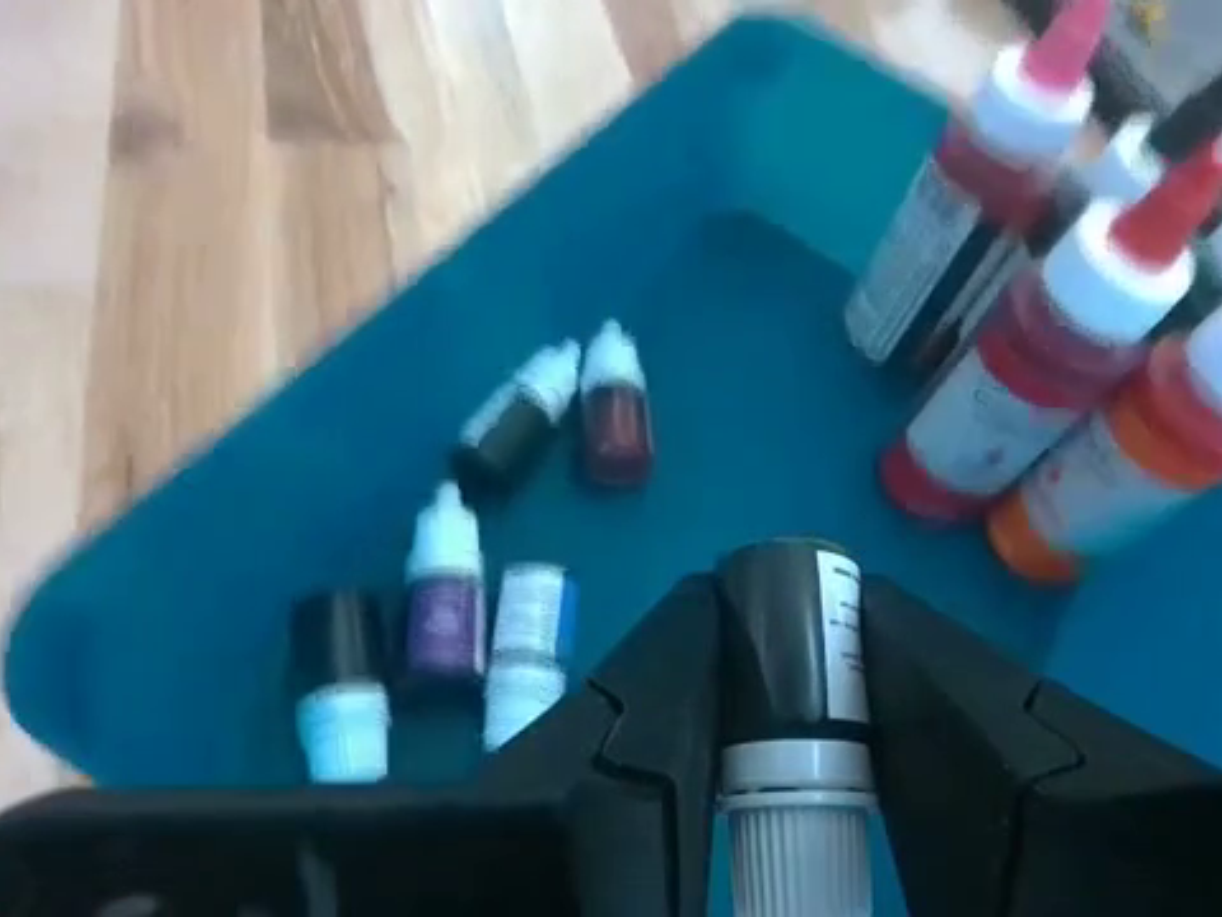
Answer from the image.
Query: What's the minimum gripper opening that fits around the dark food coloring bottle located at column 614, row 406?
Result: 1.8 cm
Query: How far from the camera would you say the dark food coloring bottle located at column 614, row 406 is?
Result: 21.9 cm
